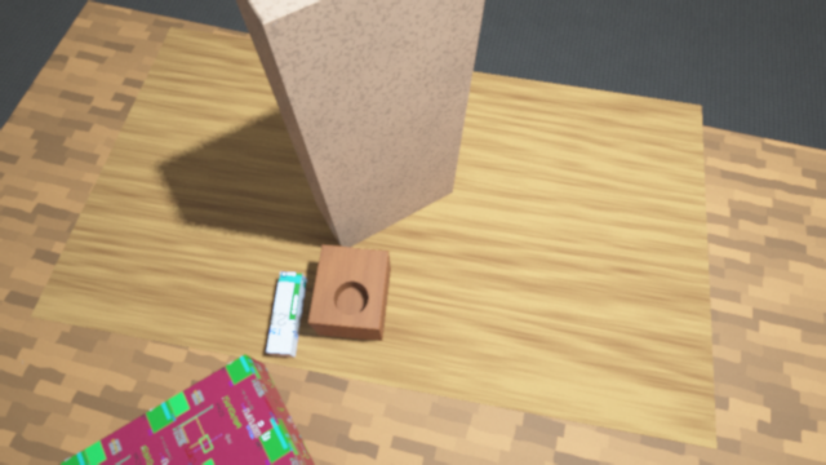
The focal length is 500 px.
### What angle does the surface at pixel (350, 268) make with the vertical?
90 deg

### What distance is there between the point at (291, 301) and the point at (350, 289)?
2 inches

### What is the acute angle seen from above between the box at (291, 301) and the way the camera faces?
3 deg

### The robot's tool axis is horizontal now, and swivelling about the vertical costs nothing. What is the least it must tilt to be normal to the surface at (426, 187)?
0 deg

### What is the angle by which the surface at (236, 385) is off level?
0 deg

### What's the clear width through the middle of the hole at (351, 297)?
1 inch

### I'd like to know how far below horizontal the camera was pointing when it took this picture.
67 deg

